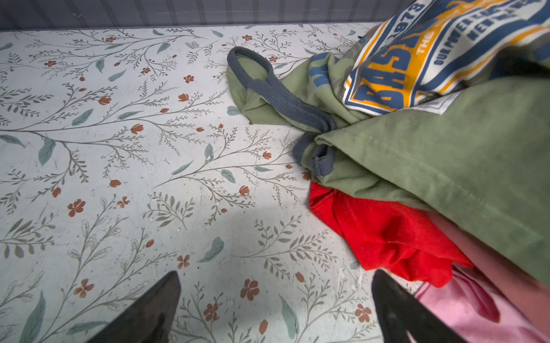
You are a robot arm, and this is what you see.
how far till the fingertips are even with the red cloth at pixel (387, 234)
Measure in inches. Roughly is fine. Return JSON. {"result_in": 3}
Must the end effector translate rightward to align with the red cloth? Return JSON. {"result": true}
